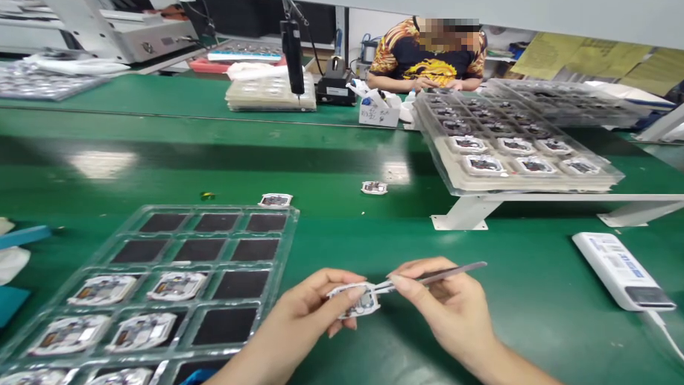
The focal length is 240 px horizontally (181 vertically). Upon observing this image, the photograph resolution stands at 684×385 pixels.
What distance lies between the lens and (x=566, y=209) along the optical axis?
40.5cm

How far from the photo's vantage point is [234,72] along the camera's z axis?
82.3cm

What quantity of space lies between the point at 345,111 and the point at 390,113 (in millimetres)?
172

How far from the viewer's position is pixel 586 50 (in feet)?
1.321

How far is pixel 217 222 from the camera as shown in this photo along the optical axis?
43.2 cm

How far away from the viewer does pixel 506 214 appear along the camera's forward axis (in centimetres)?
41.9

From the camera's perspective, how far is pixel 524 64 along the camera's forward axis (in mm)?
447

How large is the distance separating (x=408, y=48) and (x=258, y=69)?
611 mm

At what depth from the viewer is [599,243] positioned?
0.331 m

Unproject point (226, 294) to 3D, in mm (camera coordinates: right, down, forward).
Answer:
(-138, 167, 348)

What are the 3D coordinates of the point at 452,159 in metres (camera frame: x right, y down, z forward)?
(0.143, -0.056, 0.282)

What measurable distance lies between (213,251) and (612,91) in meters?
1.165

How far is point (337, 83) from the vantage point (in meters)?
0.695

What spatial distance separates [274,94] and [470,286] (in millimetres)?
787

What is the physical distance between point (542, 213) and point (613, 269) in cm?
15.2

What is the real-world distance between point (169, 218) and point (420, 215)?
41.3cm

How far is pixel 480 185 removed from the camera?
0.824ft

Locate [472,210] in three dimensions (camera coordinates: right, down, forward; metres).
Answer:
(0.195, 0.036, 0.325)
